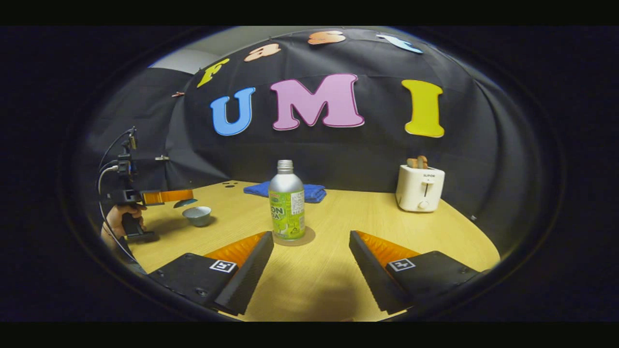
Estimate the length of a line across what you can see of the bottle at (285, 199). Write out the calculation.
Physical size ≈ 6.3 cm
Opposite edges: (268, 200), (304, 198)
Size in the image = √((304 − 268)² + (200 − 198)²) = 36 px
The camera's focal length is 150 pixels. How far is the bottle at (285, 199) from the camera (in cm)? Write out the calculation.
Depth = focal length × physical size ÷ size in the image = 150 × 6.3 ÷ 36 = 26.2 cm
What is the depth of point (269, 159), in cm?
66.3
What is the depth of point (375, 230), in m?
0.288
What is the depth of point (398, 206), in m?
0.412
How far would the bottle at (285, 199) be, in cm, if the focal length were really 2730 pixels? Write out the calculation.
Depth = focal length × physical size ÷ size in the image = 2730 × 6.3 ÷ 36 = 477.8 cm
